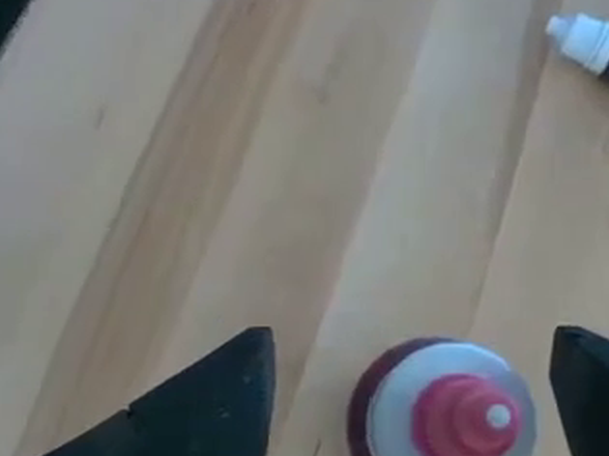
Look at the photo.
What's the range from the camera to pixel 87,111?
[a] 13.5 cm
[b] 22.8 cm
b

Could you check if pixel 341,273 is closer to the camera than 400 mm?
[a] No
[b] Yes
b

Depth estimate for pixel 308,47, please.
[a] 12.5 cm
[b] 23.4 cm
b

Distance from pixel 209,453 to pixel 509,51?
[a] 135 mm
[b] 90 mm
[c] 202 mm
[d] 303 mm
c

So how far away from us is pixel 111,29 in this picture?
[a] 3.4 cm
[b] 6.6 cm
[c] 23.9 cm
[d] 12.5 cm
c

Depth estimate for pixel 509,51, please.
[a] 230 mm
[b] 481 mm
a

